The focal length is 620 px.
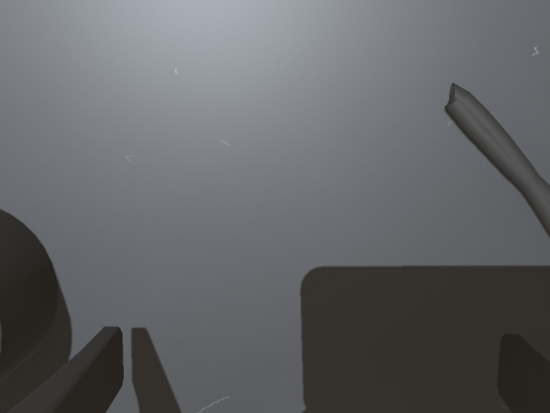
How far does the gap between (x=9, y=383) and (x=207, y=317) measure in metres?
0.059

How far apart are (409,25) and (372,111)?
0.075 ft

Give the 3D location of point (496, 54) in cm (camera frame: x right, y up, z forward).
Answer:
(5.5, 3.8, 15.3)

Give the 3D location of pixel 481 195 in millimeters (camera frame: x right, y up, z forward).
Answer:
(53, 3, 158)

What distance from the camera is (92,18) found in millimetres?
156

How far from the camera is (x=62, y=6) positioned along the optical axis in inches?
6.16

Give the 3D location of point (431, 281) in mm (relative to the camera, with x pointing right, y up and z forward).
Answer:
(41, -20, 162)

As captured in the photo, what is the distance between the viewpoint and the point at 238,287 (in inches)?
6.48

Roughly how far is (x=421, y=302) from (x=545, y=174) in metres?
0.045

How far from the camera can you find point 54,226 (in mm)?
165

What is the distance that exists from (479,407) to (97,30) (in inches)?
5.54

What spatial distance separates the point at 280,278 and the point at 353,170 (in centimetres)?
3.4

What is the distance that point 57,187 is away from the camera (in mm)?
163

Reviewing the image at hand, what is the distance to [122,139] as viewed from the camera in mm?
160

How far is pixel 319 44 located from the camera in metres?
0.155

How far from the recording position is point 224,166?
0.160 metres

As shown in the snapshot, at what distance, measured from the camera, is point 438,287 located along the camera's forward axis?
162 mm
